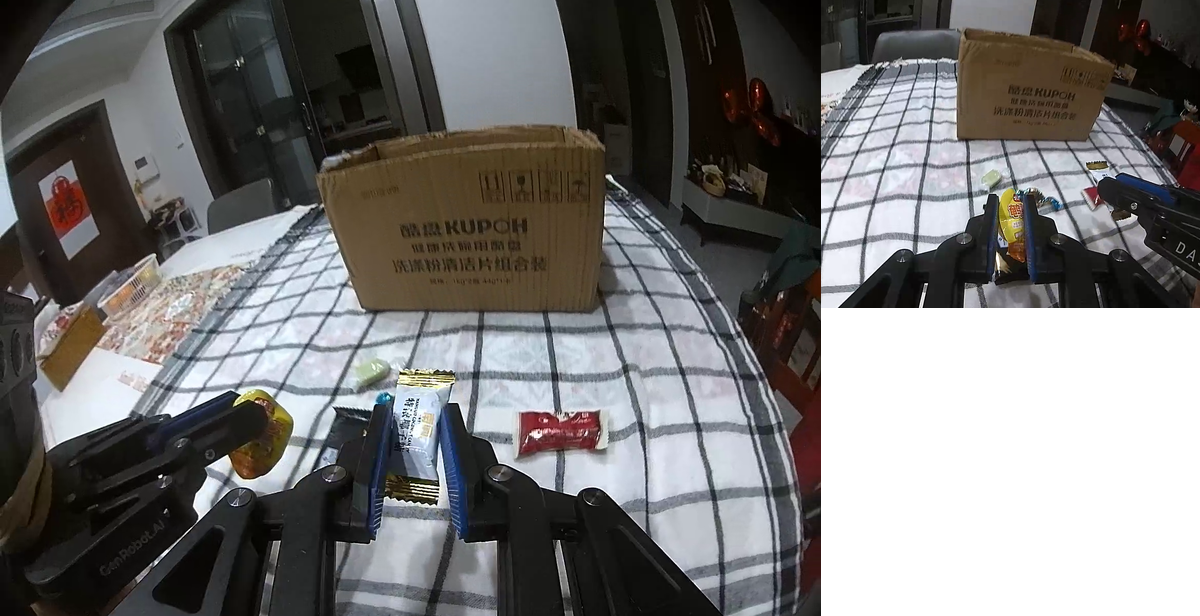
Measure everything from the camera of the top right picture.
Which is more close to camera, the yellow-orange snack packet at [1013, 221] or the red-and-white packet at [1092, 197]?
the yellow-orange snack packet
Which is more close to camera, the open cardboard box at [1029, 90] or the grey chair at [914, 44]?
the open cardboard box
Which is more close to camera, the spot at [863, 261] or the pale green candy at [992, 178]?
the spot at [863, 261]
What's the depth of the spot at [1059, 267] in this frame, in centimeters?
6.5 centimeters
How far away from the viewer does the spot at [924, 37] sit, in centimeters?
62.4 centimeters
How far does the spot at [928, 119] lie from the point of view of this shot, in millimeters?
339 millimeters
